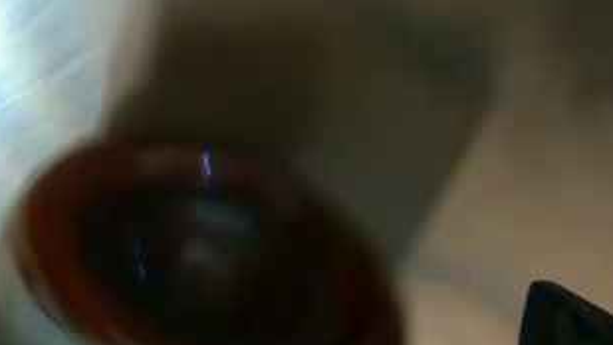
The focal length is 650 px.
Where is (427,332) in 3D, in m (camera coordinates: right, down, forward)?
(0.029, 0.038, 0.165)

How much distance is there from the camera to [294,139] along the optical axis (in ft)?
0.437

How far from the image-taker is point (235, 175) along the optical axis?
0.127 m

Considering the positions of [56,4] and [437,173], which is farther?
[437,173]

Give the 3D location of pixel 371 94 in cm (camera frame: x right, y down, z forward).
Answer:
(1.3, -1.6, 13.0)

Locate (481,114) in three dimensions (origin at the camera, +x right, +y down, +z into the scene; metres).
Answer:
(0.035, -0.012, 0.135)

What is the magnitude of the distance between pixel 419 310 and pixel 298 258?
4.6cm

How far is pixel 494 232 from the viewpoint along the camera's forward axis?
0.152 meters

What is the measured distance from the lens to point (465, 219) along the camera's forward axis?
14.9cm

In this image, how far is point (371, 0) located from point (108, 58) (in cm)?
5.1

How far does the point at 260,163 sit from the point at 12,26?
55 millimetres

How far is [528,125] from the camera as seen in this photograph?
138mm

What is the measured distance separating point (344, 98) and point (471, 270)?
55mm

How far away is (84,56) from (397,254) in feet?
0.269

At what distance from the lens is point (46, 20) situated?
11.3cm

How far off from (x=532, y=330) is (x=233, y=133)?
0.064 meters

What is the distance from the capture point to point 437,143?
13.8 cm

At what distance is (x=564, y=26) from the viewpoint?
0.128m

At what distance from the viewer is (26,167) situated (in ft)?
0.421

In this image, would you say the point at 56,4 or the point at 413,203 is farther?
the point at 413,203
